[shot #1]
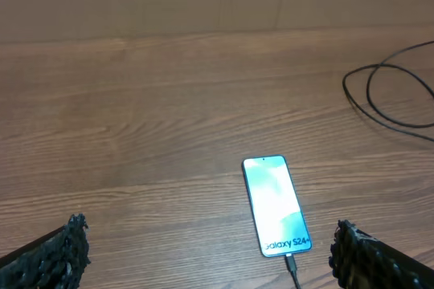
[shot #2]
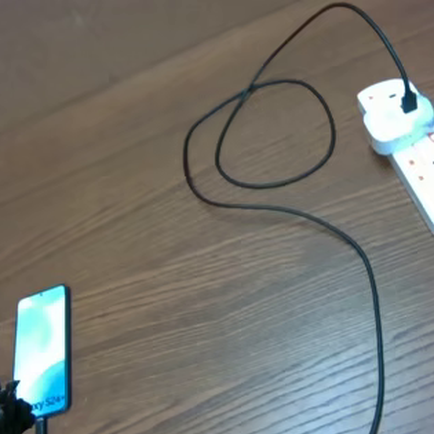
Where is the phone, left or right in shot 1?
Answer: Right.
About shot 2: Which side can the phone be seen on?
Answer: Left.
